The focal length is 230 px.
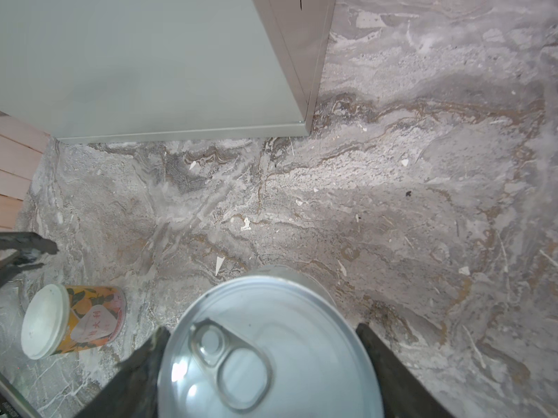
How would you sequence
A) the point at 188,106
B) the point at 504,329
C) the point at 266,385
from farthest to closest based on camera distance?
the point at 188,106 > the point at 504,329 > the point at 266,385

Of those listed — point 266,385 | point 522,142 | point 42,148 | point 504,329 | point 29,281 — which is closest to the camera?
point 266,385

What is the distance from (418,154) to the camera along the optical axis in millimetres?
206

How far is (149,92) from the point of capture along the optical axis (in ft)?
0.741

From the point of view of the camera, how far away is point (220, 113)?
0.792ft

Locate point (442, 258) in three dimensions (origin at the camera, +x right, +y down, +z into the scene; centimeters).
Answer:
(11.7, 3.3, 18.1)

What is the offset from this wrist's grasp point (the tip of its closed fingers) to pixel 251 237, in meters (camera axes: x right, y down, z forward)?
(-0.020, -0.021, 0.146)

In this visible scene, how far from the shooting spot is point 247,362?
0.266 ft

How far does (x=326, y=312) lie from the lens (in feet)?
0.259

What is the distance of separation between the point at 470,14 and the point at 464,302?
231 mm

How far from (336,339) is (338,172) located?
0.553 feet

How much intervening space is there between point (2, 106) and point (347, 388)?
58.0 centimetres

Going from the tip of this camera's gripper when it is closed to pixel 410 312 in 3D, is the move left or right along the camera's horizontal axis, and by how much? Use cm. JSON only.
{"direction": "right", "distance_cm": 10.3}

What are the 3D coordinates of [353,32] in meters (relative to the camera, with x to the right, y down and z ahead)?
(0.080, -0.182, 0.262)

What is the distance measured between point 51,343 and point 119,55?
0.260 m

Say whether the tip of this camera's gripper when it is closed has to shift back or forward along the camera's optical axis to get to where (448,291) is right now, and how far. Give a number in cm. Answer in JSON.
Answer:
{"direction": "forward", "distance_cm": 8.0}

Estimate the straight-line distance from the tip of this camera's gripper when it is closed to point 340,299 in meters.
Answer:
0.119

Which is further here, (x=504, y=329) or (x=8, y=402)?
(x=8, y=402)

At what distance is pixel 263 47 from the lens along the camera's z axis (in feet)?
0.510

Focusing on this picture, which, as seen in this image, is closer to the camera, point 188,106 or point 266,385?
point 266,385

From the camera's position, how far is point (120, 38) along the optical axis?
166 millimetres

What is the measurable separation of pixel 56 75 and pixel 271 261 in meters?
0.294

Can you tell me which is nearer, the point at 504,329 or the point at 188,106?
the point at 504,329

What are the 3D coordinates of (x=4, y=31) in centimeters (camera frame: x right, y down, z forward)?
(-23.9, -14.6, 17.9)

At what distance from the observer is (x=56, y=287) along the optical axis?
0.224 metres

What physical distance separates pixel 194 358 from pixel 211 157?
24.4 centimetres

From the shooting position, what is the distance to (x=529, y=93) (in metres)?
0.190
